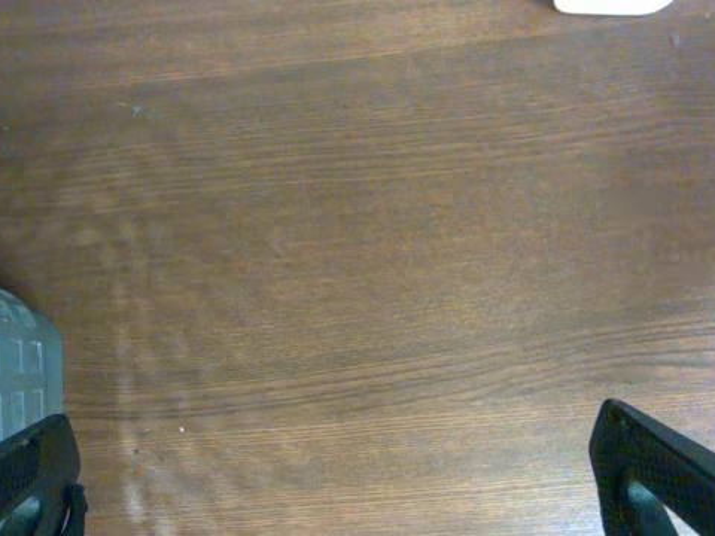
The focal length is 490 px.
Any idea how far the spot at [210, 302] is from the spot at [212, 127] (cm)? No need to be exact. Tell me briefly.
That's roughly 14 centimeters.
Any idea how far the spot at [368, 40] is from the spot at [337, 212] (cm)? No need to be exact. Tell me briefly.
That's roughly 15 centimeters.
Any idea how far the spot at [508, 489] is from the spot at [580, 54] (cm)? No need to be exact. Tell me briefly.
That's roughly 34 centimeters.
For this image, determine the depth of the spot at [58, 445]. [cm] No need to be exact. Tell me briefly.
The spot at [58, 445] sits about 9 centimeters away.
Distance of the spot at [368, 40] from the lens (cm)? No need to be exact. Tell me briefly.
40 centimeters from the camera.
